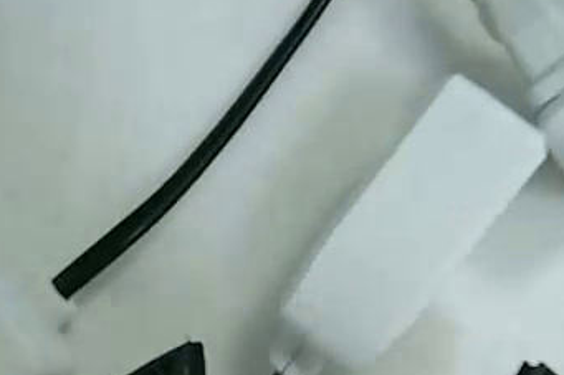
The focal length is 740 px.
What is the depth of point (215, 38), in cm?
15.9
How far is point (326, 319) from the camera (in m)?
0.130
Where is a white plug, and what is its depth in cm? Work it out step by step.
Pixel: (409, 238)
Endpoints: (315, 350), (506, 107)
Span in the image = √((506 − 315)² + (350 − 107)²) = 309 px
Real span ≈ 5.2 cm
Distance from the camera = focal length × real span ÷ span in the image = 740 × 5.2 ÷ 309 = 12.5 cm
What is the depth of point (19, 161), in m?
0.167
